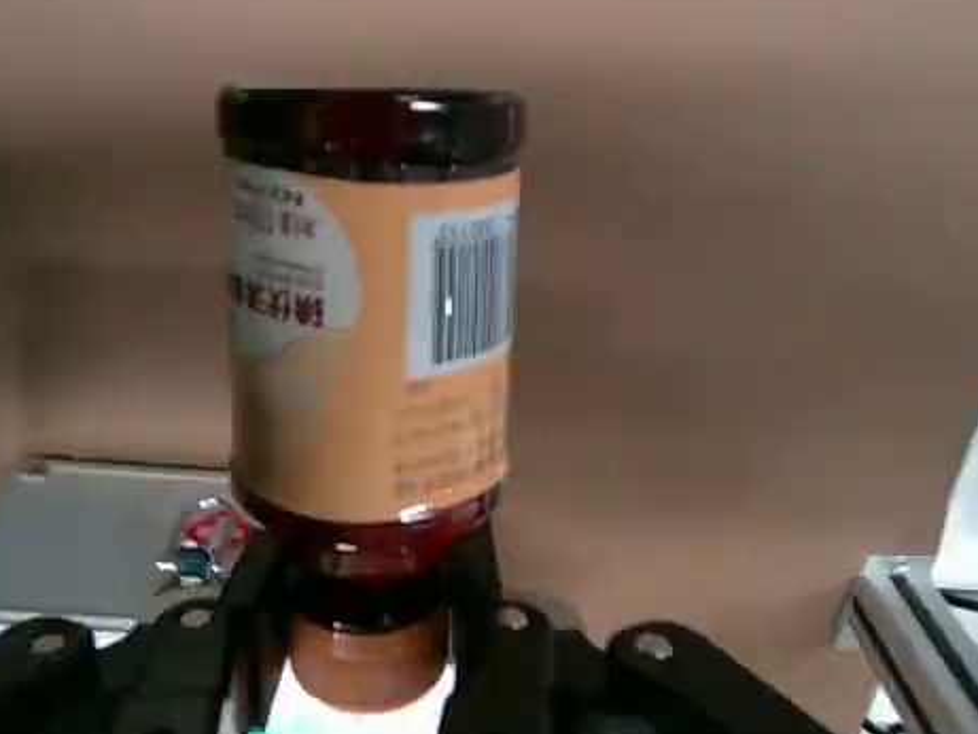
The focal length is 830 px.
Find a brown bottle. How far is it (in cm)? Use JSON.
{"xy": [372, 240], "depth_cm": 10.3}
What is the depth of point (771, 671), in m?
0.52
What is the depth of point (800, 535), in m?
0.47
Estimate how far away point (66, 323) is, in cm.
42.3
